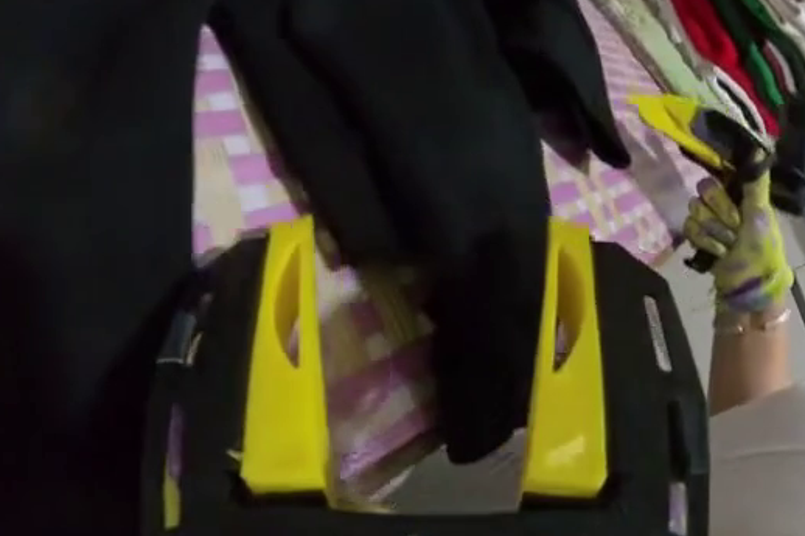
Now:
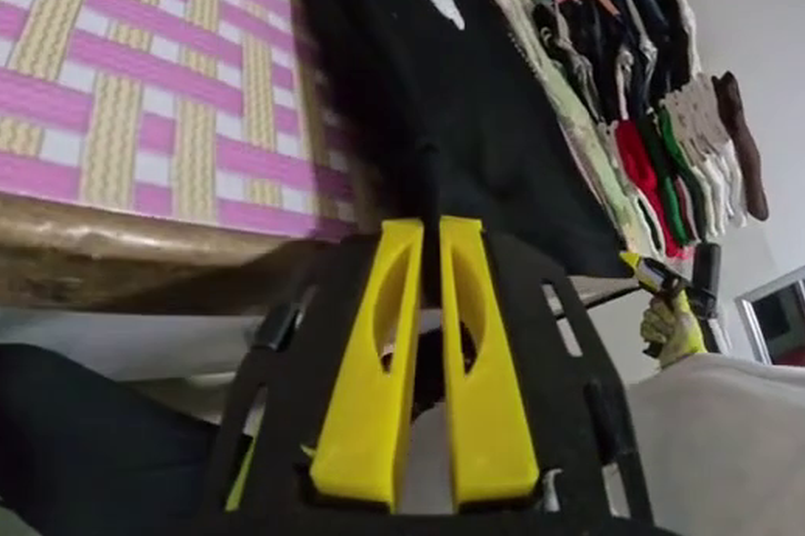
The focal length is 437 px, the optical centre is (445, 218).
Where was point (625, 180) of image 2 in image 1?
[695, 59]
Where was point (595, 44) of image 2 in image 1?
out of view
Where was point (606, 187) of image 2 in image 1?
[670, 75]
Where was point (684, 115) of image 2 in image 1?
out of view
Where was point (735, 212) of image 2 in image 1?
out of view
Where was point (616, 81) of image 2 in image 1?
out of view
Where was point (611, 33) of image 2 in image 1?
out of view
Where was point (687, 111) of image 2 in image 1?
out of view
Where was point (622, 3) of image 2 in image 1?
out of view
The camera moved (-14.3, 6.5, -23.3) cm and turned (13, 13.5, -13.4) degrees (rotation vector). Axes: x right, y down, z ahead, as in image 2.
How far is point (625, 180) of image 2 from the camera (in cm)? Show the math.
Match in image 1: (695, 59)
Lens distortion: too large to triangulate
Depth ≈ 106.7 cm
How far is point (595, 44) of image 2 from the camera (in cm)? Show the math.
Match in image 1: out of view, so can't triangulate
Depth ≈ 121.7 cm
